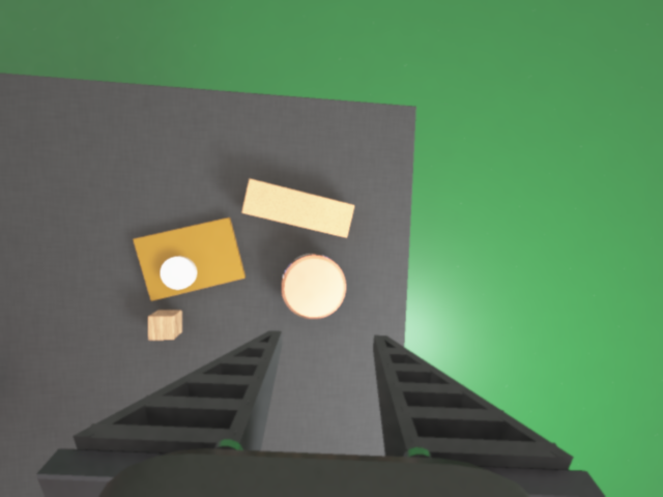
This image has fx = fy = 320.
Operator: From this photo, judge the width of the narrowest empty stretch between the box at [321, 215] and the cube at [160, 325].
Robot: 6.2 inches
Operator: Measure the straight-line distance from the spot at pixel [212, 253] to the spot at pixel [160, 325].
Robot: 4.3 inches
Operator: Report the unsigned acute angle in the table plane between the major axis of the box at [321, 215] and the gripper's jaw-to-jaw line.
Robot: 11°
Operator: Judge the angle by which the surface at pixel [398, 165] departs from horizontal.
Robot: 0°
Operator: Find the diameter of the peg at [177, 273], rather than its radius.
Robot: 1.6 inches
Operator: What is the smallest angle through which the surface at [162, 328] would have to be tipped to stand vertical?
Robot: 90°
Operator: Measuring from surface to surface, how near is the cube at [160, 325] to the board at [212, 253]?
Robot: 0.6 inches
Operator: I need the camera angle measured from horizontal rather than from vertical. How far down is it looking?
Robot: 82°
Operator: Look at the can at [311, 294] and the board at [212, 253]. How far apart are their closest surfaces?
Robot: 2.0 inches
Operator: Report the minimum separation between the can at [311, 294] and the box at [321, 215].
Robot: 1.2 inches
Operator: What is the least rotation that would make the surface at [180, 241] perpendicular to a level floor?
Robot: 90°
